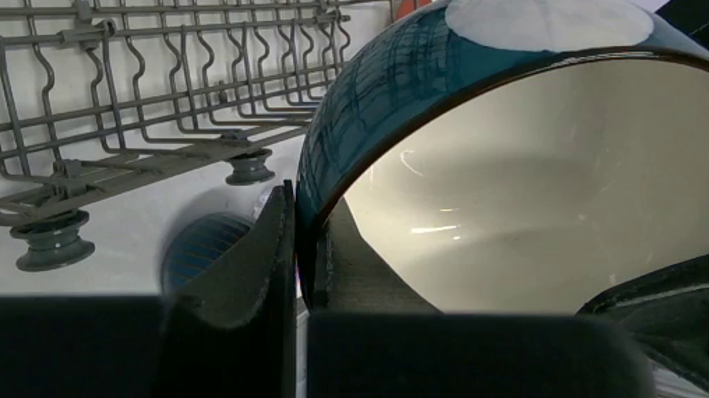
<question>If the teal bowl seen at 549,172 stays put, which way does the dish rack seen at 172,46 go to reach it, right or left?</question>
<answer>right</answer>
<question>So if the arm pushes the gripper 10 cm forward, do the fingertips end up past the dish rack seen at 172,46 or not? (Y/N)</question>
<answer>N</answer>
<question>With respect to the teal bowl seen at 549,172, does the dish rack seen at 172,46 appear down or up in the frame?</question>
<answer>up</answer>
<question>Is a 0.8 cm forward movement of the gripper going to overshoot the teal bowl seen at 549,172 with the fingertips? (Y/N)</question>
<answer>N</answer>
